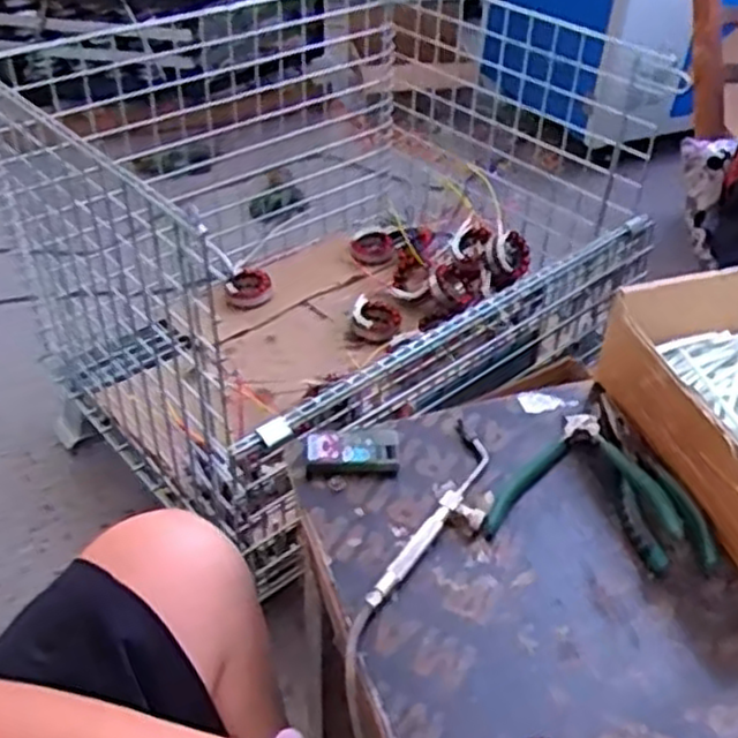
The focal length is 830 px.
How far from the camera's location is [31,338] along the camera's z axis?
1.45 meters

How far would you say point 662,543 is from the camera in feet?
1.86

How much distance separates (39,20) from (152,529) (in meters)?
2.12

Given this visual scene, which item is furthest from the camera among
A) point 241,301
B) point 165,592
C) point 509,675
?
point 241,301

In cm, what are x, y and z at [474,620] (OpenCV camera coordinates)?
(6.6, 15.6, 52.6)

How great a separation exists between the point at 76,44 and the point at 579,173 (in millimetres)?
1503

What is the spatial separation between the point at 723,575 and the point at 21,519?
3.527 ft

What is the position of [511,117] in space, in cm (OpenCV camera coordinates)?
(25.2, -44.6, 144.6)

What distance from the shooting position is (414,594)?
0.54 meters

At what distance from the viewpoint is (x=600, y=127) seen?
1.31 m

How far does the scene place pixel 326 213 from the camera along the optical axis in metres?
1.71

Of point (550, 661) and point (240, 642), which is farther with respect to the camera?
point (240, 642)

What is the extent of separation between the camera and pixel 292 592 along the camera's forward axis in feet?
3.48

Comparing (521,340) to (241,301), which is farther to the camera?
(241,301)

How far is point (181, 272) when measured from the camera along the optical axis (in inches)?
33.44

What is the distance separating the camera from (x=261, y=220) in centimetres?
162.6

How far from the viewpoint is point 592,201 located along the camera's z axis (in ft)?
4.50

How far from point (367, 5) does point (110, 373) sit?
0.80m

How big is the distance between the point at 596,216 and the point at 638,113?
185 mm

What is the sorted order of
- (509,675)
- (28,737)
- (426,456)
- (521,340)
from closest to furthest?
(28,737) → (509,675) → (426,456) → (521,340)

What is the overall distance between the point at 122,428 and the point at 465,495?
2.602ft

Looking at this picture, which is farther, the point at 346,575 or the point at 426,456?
the point at 426,456

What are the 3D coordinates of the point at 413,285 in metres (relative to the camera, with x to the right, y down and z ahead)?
(0.080, -0.151, 1.497)
